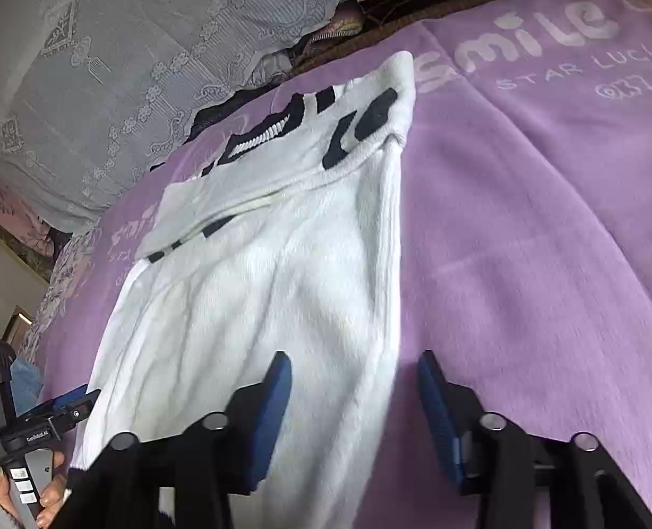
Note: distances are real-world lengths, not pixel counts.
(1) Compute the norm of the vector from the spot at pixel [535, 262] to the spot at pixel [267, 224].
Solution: 17.7 cm
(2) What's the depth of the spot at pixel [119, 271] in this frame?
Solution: 42.4 cm
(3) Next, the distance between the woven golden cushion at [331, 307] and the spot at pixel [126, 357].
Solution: Can't see any woven golden cushion
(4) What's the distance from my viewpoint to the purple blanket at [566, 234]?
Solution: 11.4 cm
